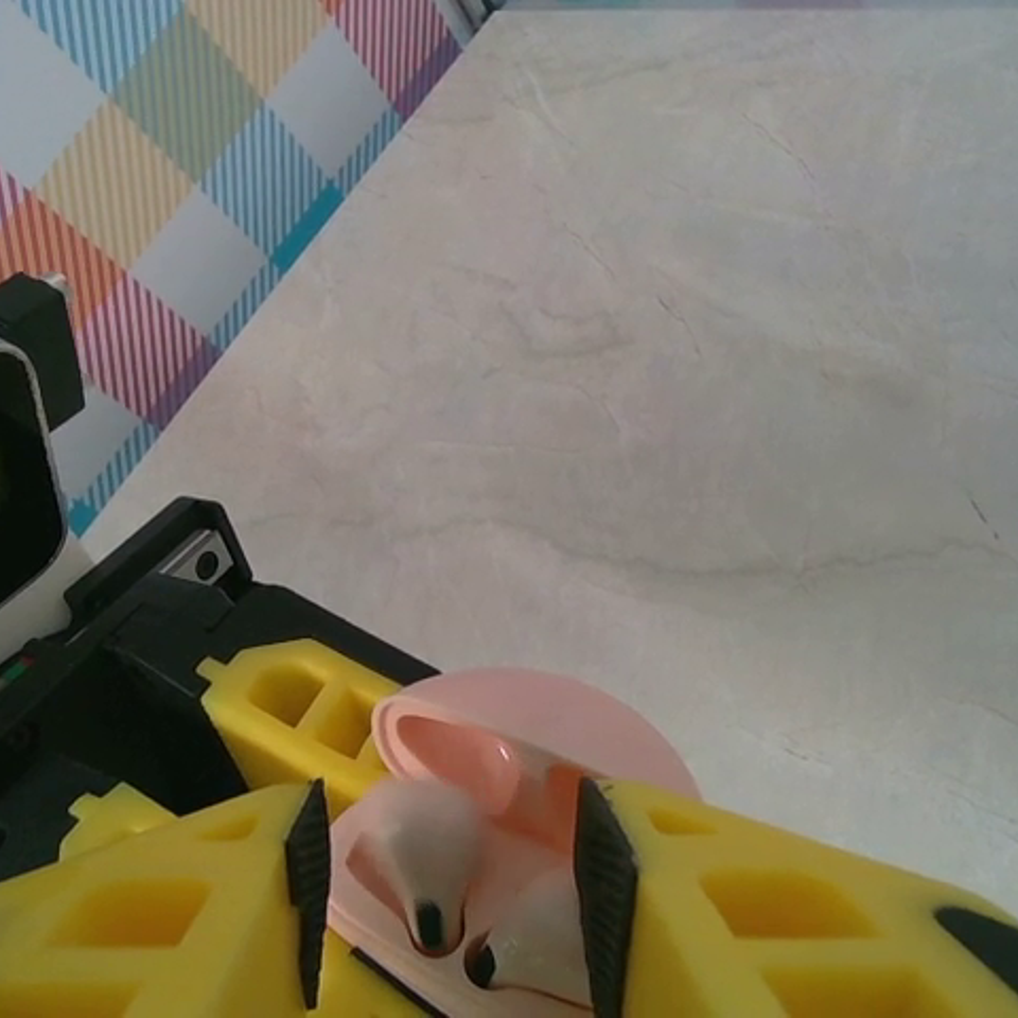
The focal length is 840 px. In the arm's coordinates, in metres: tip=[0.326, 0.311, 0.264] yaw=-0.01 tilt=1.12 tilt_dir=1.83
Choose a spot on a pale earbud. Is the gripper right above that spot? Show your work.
Pale earbud: at (535, 944)
Going straight down, the gripper lands at: (510, 850)
Offset right in the picture: about 0.005 m
Offset up in the picture: about -0.011 m
Picture right, in the arm's axes = (cos(yaw), sin(yaw)) = (cos(-0.01), sin(-0.01)) = (1.000, -0.010)
Picture up, in the arm's axes = (-sin(yaw), cos(yaw)) = (0.010, 1.000)
Move = offset right * picture right + offset up * picture up = 0.005 * (1.000, -0.010) + (-0.011) * (0.010, 1.000) = (0.005, -0.011) m
New position = tip + move = (0.326, 0.311) + (0.005, -0.011) = (0.331, 0.300) m
Length of the move = sqrt(0.005^2 + (-0.011)^2) = 0.012 m
Lined up (within 0.02 m)? 0.012 < 0.02, so yes
